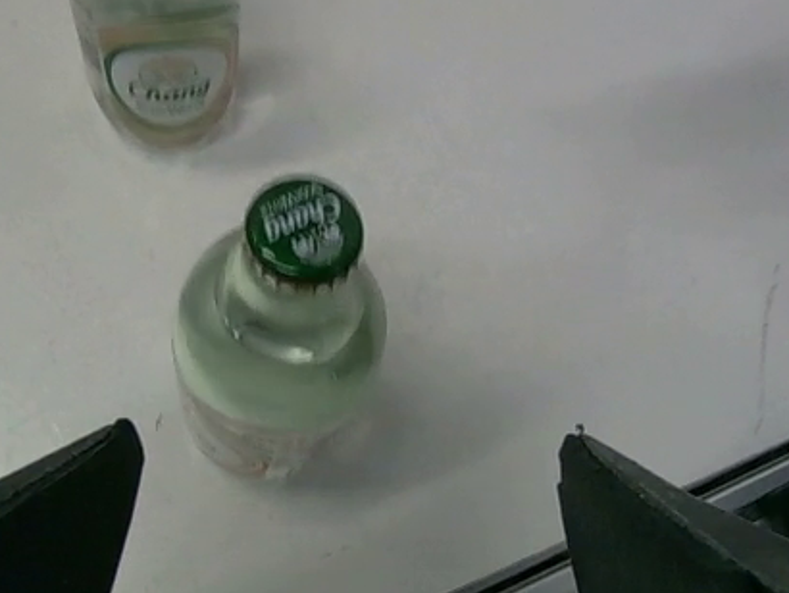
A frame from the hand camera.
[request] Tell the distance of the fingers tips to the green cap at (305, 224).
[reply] Around 0.053 meters to the green cap at (305, 224).
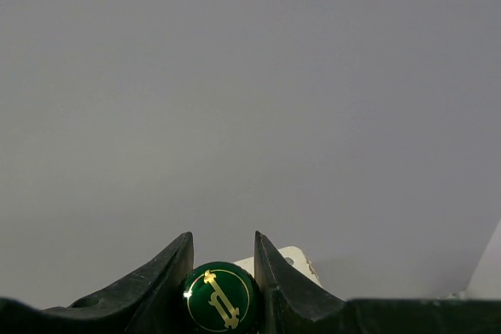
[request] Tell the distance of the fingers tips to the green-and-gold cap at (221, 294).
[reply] Around 0.042 meters to the green-and-gold cap at (221, 294).
